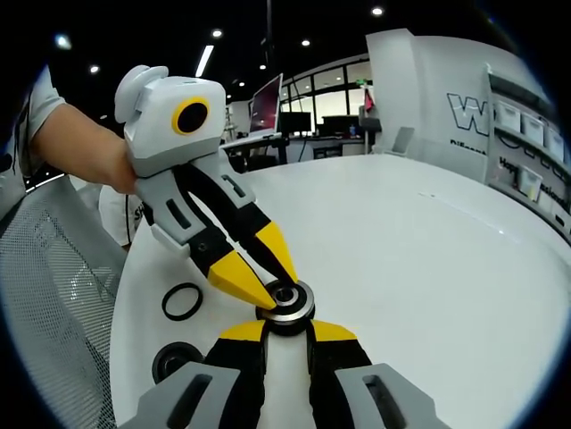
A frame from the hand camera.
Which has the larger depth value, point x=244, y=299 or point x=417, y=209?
point x=417, y=209
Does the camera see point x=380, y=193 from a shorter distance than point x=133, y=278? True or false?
false
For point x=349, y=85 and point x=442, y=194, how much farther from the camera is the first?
2.404m
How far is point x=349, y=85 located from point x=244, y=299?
4.059m
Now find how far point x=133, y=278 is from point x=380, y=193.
0.452m
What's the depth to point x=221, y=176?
0.139m
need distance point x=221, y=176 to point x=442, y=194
0.500m
